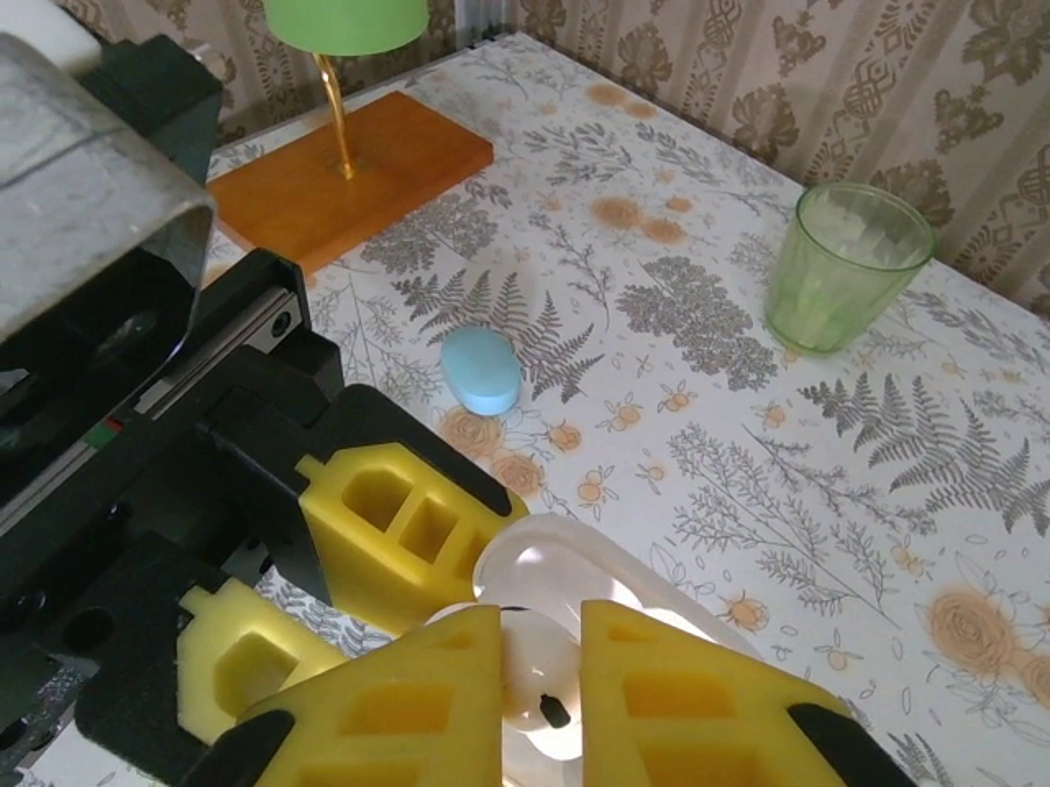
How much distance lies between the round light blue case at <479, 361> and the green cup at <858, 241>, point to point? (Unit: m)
The distance is about 0.254 m.
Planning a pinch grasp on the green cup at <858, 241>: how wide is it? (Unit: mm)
Looks like 77 mm.
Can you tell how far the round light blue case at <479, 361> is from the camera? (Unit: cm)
Close to 38.8 cm.
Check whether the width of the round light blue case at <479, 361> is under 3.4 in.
yep
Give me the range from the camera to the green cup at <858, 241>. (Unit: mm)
It's 407 mm away.
